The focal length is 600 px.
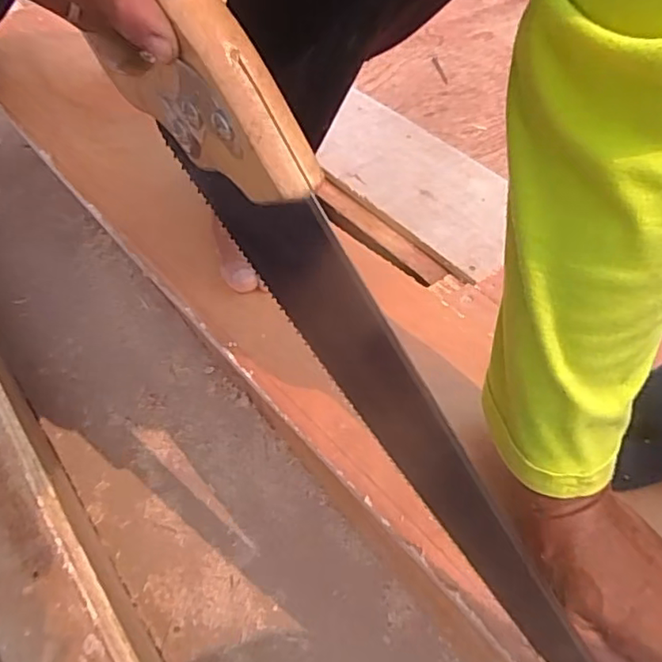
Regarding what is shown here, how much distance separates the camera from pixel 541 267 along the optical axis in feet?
0.865

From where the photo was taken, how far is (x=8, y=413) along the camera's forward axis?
1.527 feet

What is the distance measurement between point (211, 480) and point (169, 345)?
0.193m

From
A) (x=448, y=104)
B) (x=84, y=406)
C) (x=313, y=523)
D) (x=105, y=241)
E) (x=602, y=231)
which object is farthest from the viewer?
(x=105, y=241)

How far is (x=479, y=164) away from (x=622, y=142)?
44.4cm

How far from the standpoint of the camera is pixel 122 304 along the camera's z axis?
0.794 m

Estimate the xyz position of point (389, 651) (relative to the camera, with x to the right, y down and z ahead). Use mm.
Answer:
(51, 277, 532)

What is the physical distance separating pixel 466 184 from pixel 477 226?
65 millimetres

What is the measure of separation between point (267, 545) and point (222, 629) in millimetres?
83

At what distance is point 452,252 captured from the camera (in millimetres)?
564

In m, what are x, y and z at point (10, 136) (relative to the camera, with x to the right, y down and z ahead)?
(-0.595, -0.363, 1.091)

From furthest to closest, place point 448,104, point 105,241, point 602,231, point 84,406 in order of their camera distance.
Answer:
point 105,241
point 448,104
point 84,406
point 602,231

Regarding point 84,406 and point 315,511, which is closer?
point 315,511

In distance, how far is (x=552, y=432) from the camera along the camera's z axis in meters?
0.310

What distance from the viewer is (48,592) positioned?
1.242ft

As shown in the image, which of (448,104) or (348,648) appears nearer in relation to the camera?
(348,648)

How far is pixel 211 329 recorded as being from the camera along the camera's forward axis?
1.592 ft

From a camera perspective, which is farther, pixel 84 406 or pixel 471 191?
pixel 84 406

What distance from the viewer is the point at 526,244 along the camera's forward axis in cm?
26.3

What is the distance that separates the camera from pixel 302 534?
59.9 centimetres

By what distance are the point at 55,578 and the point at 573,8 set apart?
412mm

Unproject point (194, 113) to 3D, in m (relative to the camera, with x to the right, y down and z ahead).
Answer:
(-0.056, -0.089, 0.240)

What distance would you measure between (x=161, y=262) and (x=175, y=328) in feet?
0.764
